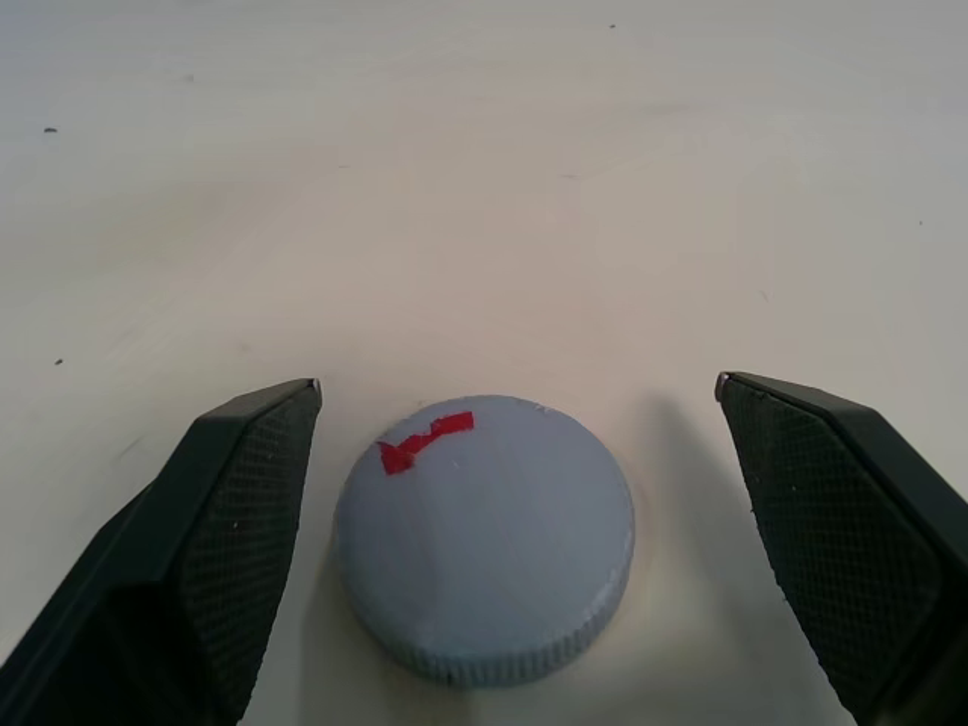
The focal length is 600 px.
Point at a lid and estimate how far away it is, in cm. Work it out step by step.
Position in the image: (484, 536)
Endpoints: (335, 540), (634, 540)
Size in pixels = 634 − 335 = 299 px
Actual size ≈ 4.3 cm
Distance = focal length × actual size / size in pixels = 600 × 4.3 / 299 = 8.6 cm
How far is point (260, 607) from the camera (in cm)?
7.2
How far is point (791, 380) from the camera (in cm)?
12.1
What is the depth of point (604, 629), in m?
0.09
